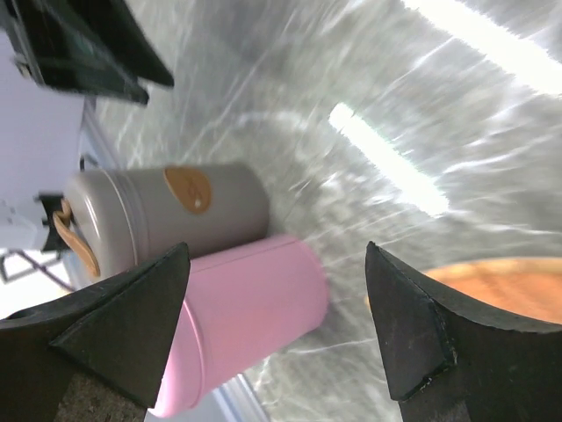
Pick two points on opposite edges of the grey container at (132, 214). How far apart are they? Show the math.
Real size ≈ 17.7 cm
Edges: (76, 229), (262, 185)
Size in pixels = √((262 - 76)² + (229 - 185)²) = 191 px
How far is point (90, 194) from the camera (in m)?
0.265
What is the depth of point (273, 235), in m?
0.372
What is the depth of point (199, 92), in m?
0.431
